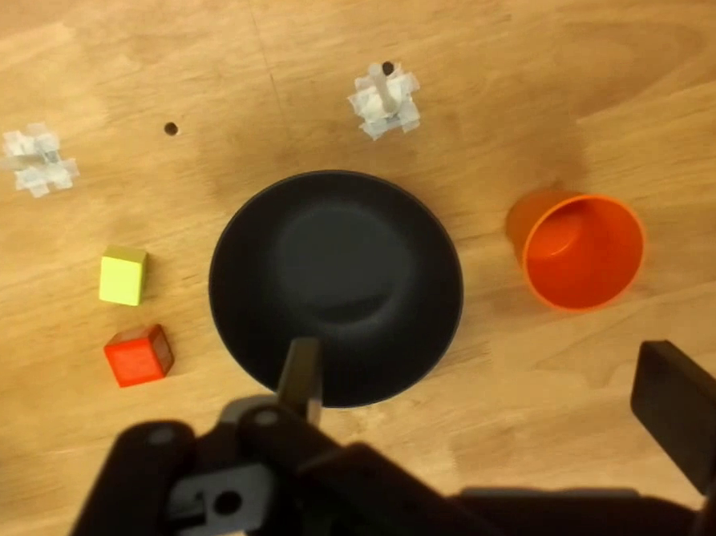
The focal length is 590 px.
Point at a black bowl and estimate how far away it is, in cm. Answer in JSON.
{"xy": [331, 264], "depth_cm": 45.2}
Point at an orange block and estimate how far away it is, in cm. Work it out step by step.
Pixel: (138, 359)
Edges: (130, 330), (148, 382)
Span in pixels = √((148 − 130)² + (382 − 330)²) = 55 px
True span ≈ 4.2 cm
Depth = focal length × true span / span in pixels = 590 × 4.2 / 55 = 45.1 cm
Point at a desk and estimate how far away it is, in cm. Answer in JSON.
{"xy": [523, 73], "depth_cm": 40.9}
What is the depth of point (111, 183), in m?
0.430
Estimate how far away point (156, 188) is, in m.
0.432
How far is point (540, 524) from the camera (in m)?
0.089
